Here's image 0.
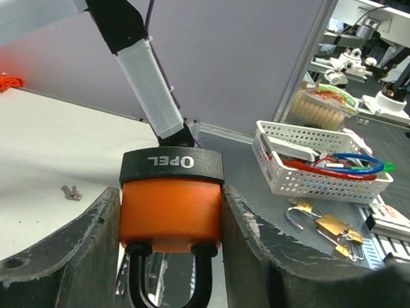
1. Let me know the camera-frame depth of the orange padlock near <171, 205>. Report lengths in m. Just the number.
0.137
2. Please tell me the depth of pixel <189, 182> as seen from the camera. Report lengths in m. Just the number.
0.143
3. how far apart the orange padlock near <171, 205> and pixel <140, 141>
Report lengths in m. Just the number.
0.733
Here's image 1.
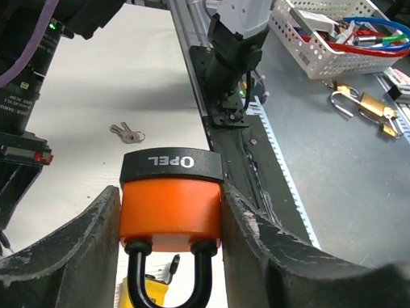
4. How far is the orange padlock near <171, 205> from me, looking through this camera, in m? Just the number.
0.138
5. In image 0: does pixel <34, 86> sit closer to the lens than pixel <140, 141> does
Nope
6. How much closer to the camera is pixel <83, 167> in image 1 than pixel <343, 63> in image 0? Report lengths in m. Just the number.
0.980
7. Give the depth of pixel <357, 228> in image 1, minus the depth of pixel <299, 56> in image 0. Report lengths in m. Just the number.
-0.342
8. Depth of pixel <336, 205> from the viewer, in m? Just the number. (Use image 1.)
0.580
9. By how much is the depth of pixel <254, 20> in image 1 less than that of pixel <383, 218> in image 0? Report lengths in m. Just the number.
0.332
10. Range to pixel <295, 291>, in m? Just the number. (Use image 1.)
0.058
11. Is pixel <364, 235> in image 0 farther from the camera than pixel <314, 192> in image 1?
Yep
